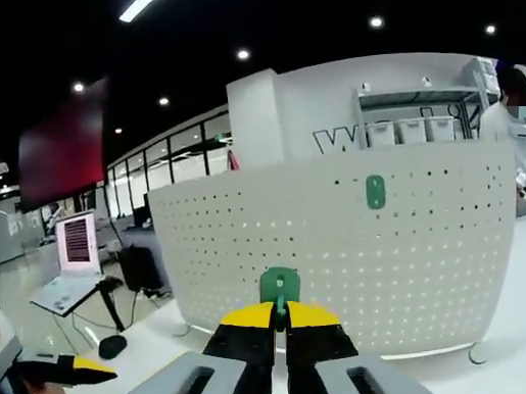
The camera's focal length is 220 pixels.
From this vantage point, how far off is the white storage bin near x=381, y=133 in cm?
188.0 centimetres
